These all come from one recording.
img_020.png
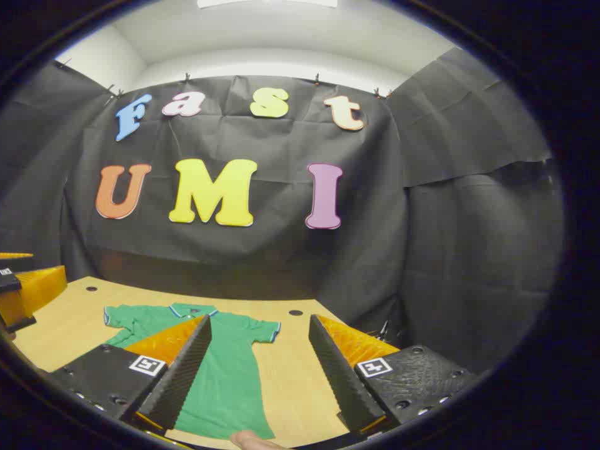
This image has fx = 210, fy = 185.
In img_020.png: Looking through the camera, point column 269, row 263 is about seventy-nine centimetres away.
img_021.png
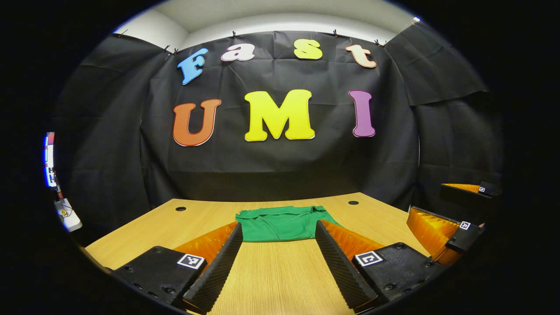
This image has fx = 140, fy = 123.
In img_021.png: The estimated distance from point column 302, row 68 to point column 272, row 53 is twenty-one centimetres.
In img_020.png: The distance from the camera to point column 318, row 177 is eighty-three centimetres.
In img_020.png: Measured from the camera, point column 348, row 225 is eighty-six centimetres away.
